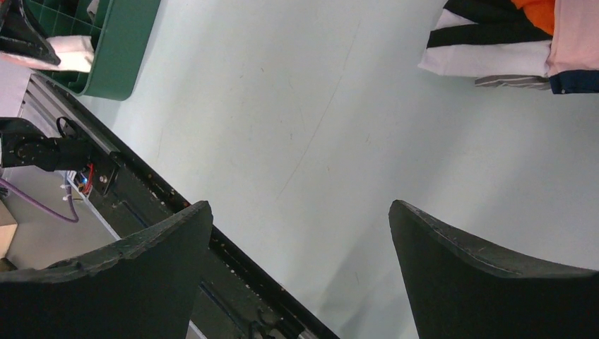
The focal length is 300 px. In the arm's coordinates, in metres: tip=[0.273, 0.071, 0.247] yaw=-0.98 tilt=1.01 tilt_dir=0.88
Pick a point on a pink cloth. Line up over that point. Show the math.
Pink cloth: pixel (575, 44)
Spot straight below the gripper: (383, 197)
Gap right in the image ~ 0.167 m
Gap up in the image ~ 0.127 m
Image right, in the arm's axes = (cos(yaw), sin(yaw)) = (cos(-0.98), sin(-0.98)) = (0.557, -0.830)
Image up, in the arm's axes = (-sin(yaw), cos(yaw)) = (0.830, 0.557)
Move = gap right * image right + gap up * image up = 0.167 * (0.557, -0.830) + 0.127 * (0.830, 0.557) = (0.198, -0.068) m
New position = tip + move = (0.273, 0.071) + (0.198, -0.068) = (0.471, 0.003) m
Length of the move = sqrt(0.198**2 + (-0.068)**2) = 0.209 m
Lined up already (within 0.02 m)? 0.209 >= 0.02, so no
